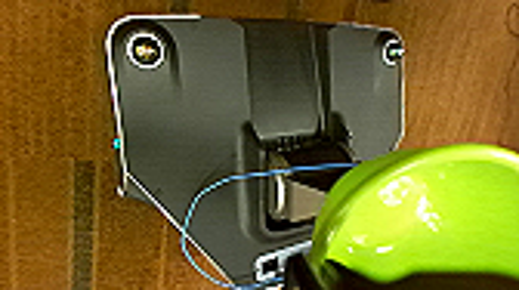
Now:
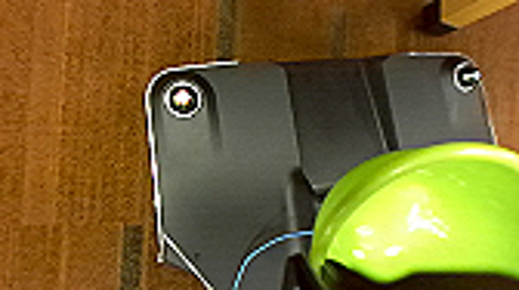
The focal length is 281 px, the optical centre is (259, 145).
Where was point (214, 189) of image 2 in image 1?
[174, 136]
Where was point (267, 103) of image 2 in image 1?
[225, 61]
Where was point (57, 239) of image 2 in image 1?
[2, 171]
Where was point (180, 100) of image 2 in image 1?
[143, 51]
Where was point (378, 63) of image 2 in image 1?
[325, 30]
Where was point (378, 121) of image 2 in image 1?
[319, 85]
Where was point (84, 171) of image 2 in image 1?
[27, 105]
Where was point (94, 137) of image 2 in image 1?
[34, 69]
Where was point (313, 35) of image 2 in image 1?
out of view
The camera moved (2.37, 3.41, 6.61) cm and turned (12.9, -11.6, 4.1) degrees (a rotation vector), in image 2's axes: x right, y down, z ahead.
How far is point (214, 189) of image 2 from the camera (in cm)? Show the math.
In image 1: (174, 136)
Lens distortion: small
With the camera's turn undone = (174, 136) rotated by (-12.9, 11.6, -4.1) degrees = (234, 203)
Disparity in x = 234 - 214 = 20 px
Pixels from centre = 234 - 259 = -25 px
Depth = (focal length * move right - pixels from centre * move ahead) / disparity = (281 * 2.37 - (-25) * 6.61) / 20 = (665.97 - (-165.25)) / 20 = 831.22 / 20 = 41.6 cm
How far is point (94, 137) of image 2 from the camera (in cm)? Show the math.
In image 1: (34, 69)
Lens distortion: small
With the camera's turn undone = (34, 69) rotated by (-12.9, 11.6, -4.1) degrees = (118, 151)
Disparity in x = 118 - 94 = 24 px
Pixels from centre = 118 - 259 = -141 px
Depth = (focal length * move right - pixels from centre * move ahead) / disparity = (281 * 2.37 - (-141) * 6.61) / 24 = (665.97 - (-932.01)) / 24 = 1597.98 / 24 = 66.6 cm
